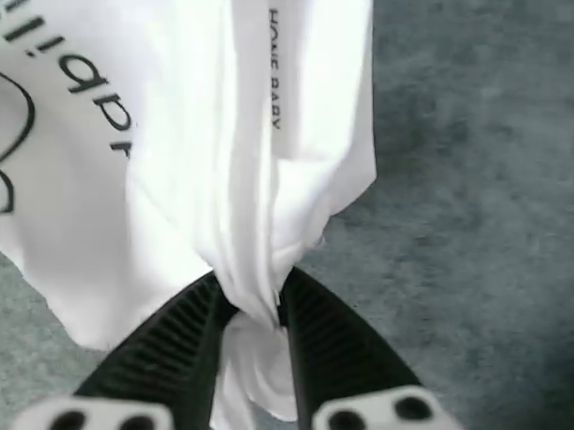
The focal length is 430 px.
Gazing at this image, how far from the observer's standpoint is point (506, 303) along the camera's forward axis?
0.791ft

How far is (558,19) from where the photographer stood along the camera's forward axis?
20.0 cm

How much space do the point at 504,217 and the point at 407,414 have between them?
0.587ft

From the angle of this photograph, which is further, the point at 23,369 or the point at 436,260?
the point at 23,369

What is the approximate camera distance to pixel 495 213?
8.95 inches

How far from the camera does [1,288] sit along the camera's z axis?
0.270 meters

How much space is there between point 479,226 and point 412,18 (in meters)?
0.112

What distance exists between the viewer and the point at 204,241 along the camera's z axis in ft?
0.397

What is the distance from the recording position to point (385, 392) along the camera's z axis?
0.266 ft

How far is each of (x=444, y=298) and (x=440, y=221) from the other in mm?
45

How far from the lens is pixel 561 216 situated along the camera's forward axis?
22.5cm

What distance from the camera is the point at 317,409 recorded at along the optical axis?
0.080 m

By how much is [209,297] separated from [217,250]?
1.4 centimetres

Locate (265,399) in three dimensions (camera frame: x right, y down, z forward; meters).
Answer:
(-0.007, 0.059, 0.137)

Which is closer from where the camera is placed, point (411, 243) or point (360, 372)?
point (360, 372)

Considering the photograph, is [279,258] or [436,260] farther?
[436,260]

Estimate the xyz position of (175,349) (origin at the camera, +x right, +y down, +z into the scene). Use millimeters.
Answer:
(-25, 30, 94)

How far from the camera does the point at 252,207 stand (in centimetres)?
11.7

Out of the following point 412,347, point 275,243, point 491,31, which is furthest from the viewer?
point 412,347

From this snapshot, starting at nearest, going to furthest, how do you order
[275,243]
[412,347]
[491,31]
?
1. [275,243]
2. [491,31]
3. [412,347]

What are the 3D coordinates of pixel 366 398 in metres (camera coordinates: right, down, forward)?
(0.015, 0.034, 0.079)

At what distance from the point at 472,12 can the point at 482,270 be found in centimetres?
13.2
